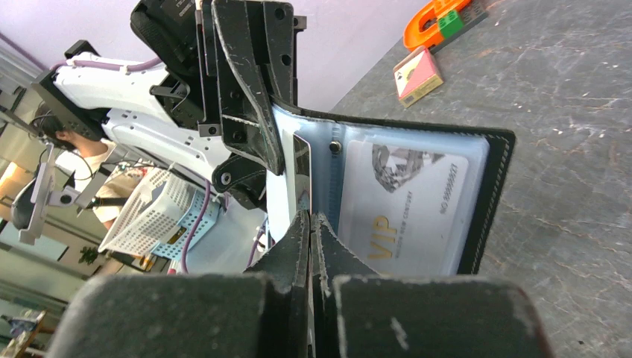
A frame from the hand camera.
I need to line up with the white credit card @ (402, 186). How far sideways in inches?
1.7 inches right

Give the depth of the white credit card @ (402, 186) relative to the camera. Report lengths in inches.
~6.0 inches

